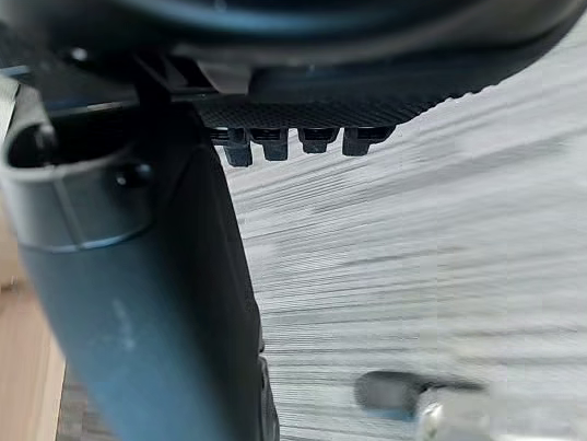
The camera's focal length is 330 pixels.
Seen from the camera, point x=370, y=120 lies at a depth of 83 millimetres.
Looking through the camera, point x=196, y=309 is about 53 millimetres away.
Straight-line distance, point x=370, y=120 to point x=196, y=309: 60 millimetres.
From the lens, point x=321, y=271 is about 647 millimetres away.
